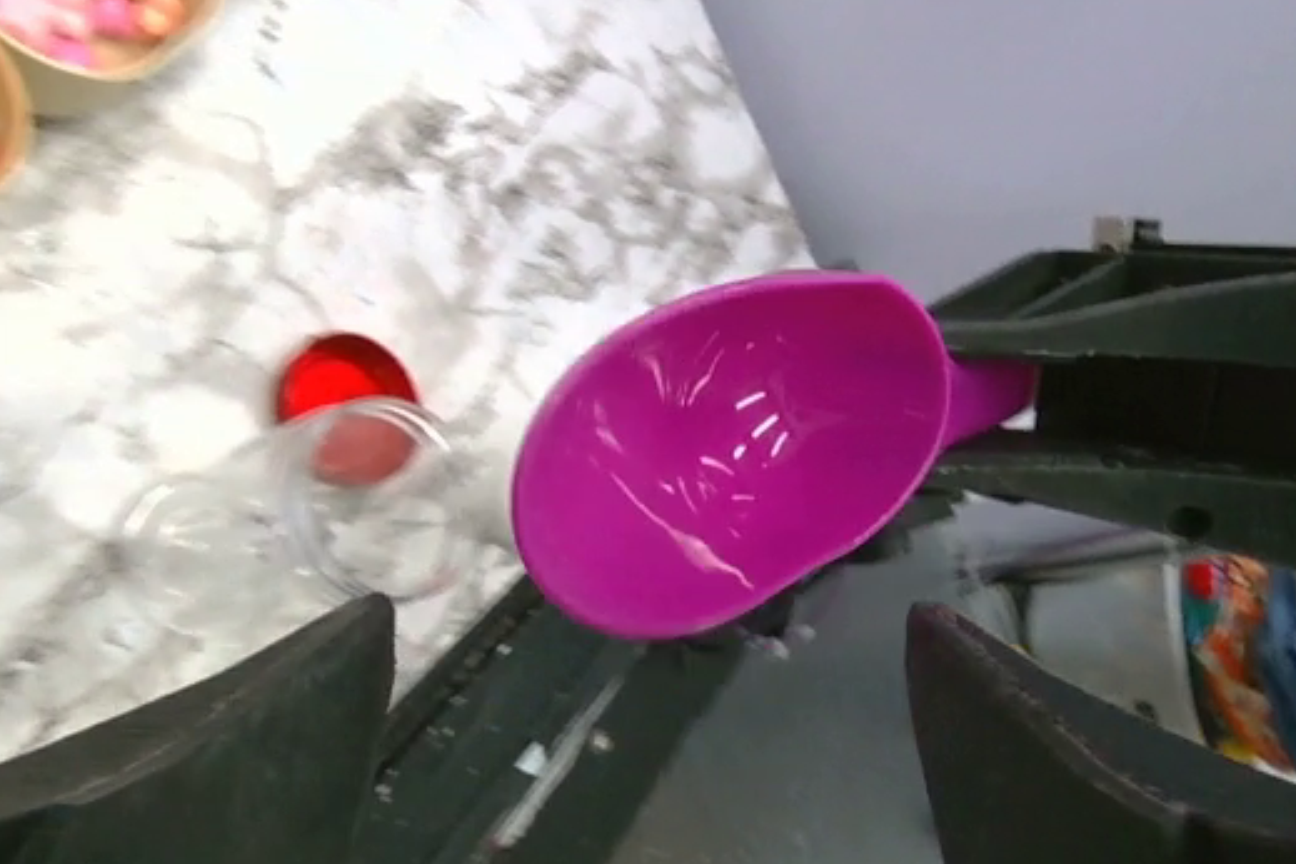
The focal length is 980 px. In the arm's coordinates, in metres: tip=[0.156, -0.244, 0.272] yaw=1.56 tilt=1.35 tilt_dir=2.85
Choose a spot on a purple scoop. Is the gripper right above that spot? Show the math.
Purple scoop: at (747, 428)
Where the gripper would land: (636, 622)
Gap right in the image ≈ 0.037 m
Gap up in the image ≈ 0.045 m
Image right, in the arm's axes = (cos(yaw), sin(yaw)) = (cos(1.56), sin(1.56)) = (0.011, 1.000)
Image up, in the arm's axes = (-sin(yaw), cos(yaw)) = (-1.000, 0.011)
Move = gap right × image right + gap up × image up = 0.037 × (0.011, 1.000) + 0.045 × (-1.000, 0.011) = (-0.045, 0.037) m
Goal = tip + move = (0.156, -0.244) + (-0.045, 0.037) = (0.111, -0.207) m
Distance to move = √((-0.045)² + 0.037²) = 0.058 m
Lined up (within 0.02 m)? 0.058 ≥ 0.02, so no
